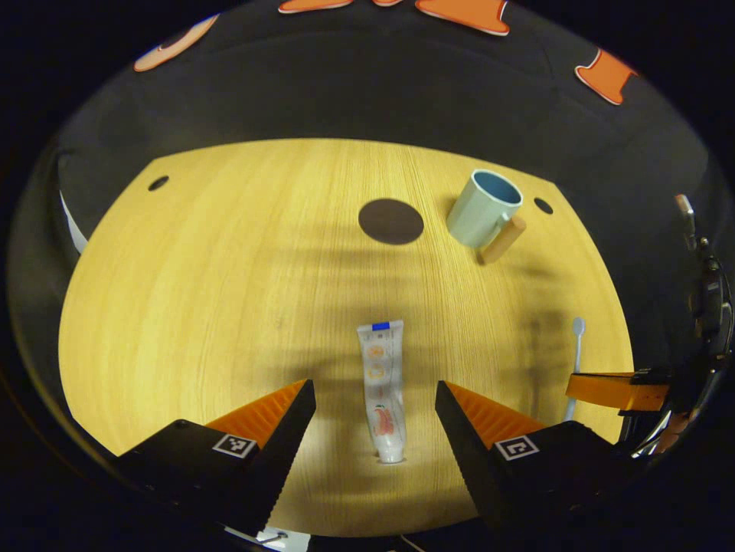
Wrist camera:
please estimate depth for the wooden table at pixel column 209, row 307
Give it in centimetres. Maybe 22.2 centimetres.
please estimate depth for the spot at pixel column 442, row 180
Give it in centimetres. Maybe 39.4 centimetres.
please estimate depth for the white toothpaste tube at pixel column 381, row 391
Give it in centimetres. Maybe 19.8 centimetres.
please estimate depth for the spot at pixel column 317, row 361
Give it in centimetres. Maybe 21.1 centimetres.
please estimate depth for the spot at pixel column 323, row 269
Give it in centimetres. Maybe 26.4 centimetres.
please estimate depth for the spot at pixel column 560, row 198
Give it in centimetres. Maybe 45.9 centimetres.
